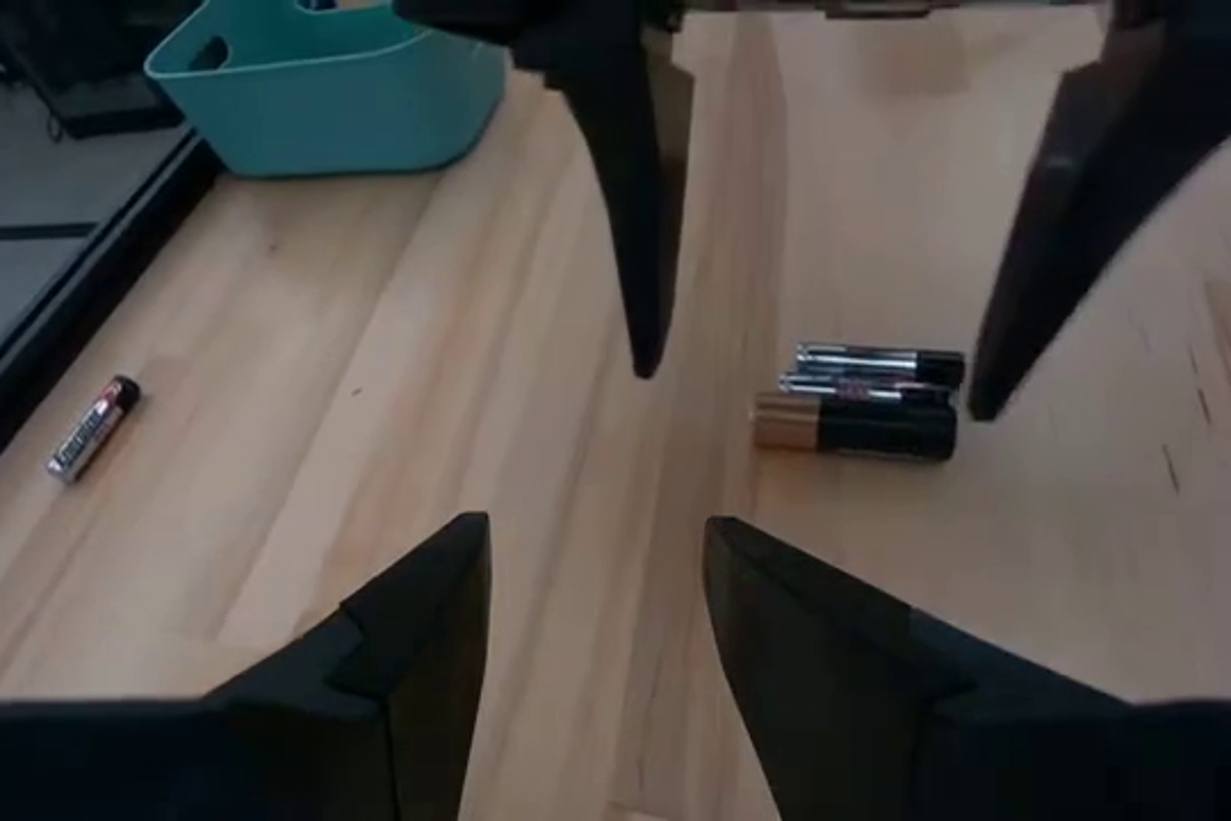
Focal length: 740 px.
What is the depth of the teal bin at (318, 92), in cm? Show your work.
True size ≈ 15.0 cm
Edges: (162, 87), (502, 87)
Size in the image = 502 - 162 = 340 px
Depth = focal length × true size / size in the image = 740 × 15.0 / 340 = 32.6 cm
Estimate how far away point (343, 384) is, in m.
0.26
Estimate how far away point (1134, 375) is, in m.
0.19
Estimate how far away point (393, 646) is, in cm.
6.6
